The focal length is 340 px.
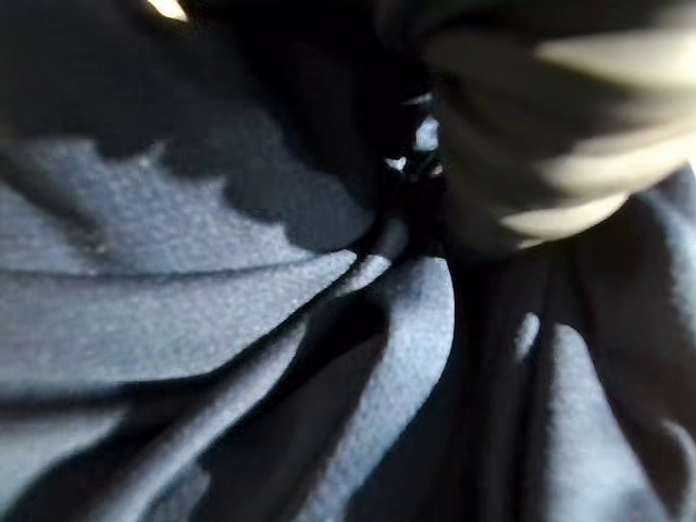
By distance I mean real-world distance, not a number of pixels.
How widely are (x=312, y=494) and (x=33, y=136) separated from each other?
0.09 m

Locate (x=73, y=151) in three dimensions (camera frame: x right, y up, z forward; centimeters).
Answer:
(-5.9, 2.7, 7.1)

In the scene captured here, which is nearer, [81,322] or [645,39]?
[645,39]

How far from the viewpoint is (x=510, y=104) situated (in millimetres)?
60

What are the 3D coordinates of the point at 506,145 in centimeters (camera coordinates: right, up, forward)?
(2.9, 2.6, 6.6)

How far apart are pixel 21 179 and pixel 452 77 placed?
0.287 ft

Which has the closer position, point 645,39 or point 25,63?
point 645,39

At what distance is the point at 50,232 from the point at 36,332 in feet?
0.07

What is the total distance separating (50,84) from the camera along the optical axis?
0.07m

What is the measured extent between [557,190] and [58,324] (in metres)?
0.10

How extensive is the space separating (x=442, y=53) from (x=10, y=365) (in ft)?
0.31

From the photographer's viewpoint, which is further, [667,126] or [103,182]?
[103,182]

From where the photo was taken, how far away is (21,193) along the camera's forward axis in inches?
2.66

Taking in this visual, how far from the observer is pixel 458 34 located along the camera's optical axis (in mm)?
57

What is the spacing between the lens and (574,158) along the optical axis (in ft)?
0.20

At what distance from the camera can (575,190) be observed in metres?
0.07

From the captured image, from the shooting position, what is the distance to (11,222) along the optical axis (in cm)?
6.6

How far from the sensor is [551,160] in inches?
2.48

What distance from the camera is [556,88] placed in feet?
0.17

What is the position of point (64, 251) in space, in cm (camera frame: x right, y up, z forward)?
(-5.8, 0.6, 6.9)
